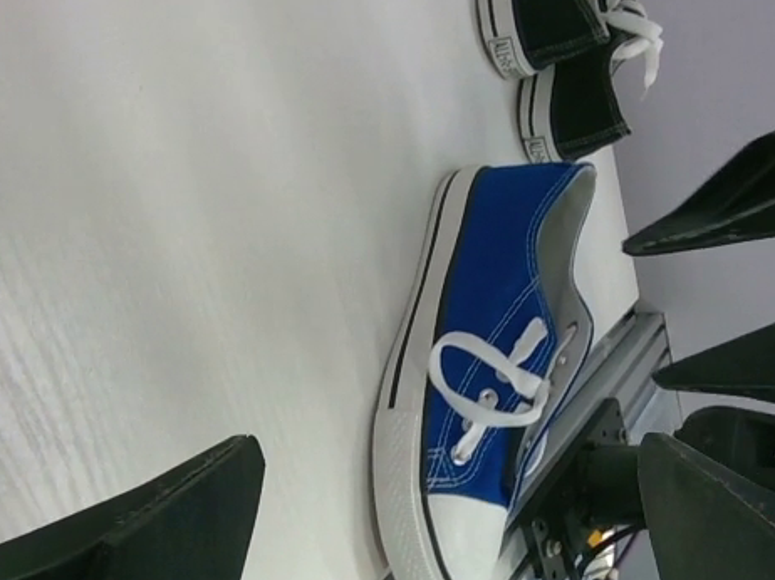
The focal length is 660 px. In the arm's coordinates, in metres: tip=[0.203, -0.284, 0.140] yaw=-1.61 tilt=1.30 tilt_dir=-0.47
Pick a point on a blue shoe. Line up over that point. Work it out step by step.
Blue shoe: at (492, 346)
Where the gripper would land: (135, 465)
Offset right in the picture ~ 0.151 m
Offset up in the picture ~ 0.064 m
Picture right, in the arm's axes = (cos(yaw), sin(yaw)) = (cos(-1.61), sin(-1.61)) = (-0.039, -0.999)
Picture up, in the arm's axes = (-sin(yaw), cos(yaw)) = (0.999, -0.039)
Move = offset right * picture right + offset up * picture up = 0.151 * (-0.039, -0.999) + 0.064 * (0.999, -0.039) = (0.058, -0.153) m
Goal = tip + move = (0.203, -0.284) + (0.058, -0.153) = (0.261, -0.437) m
Distance to move = sqrt(0.058**2 + (-0.153)**2) = 0.164 m
Lined up before the move (within 0.02 m)? 0.164 >= 0.02, so no
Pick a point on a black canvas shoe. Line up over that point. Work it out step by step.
Black canvas shoe: at (571, 116)
Where the gripper would land: (135, 465)
Offset right in the picture ~ 0.268 m
Offset up in the picture ~ 0.253 m
Picture right, in the arm's axes = (cos(yaw), sin(yaw)) = (cos(-1.61), sin(-1.61)) = (-0.039, -0.999)
Picture up, in the arm's axes = (-sin(yaw), cos(yaw)) = (0.999, -0.039)
Move = offset right * picture right + offset up * picture up = 0.268 * (-0.039, -0.999) + 0.253 * (0.999, -0.039) = (0.242, -0.278) m
Goal = tip + move = (0.203, -0.284) + (0.242, -0.278) = (0.445, -0.562) m
Distance to move = sqrt(0.242**2 + (-0.278)**2) = 0.369 m
Lined up before the move (within 0.02 m)? 0.369 >= 0.02, so no
